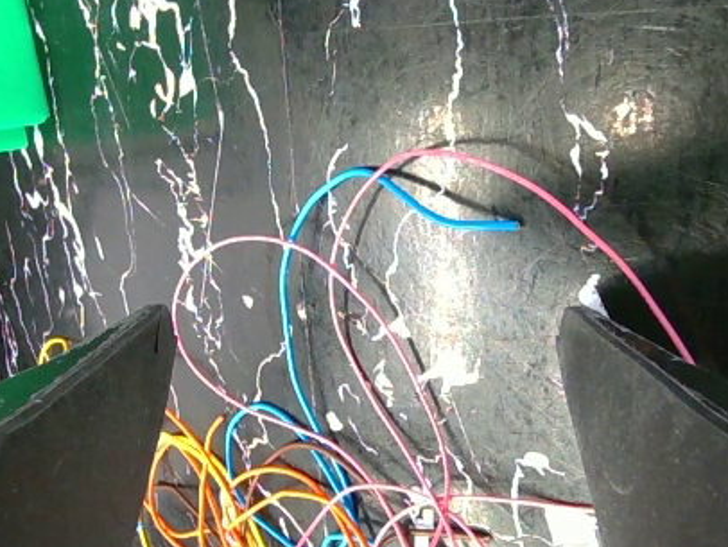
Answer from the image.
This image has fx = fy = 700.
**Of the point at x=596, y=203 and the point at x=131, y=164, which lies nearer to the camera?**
point at x=596, y=203

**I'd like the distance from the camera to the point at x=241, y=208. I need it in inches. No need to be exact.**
9

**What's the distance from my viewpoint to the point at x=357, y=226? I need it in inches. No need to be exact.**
7

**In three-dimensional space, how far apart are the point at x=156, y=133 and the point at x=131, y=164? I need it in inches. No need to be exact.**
1

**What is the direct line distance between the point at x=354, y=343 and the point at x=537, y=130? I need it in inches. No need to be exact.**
3

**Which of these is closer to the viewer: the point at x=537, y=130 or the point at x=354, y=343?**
point at x=537, y=130

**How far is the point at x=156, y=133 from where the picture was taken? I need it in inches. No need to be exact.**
10

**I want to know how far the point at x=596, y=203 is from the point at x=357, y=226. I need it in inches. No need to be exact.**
3

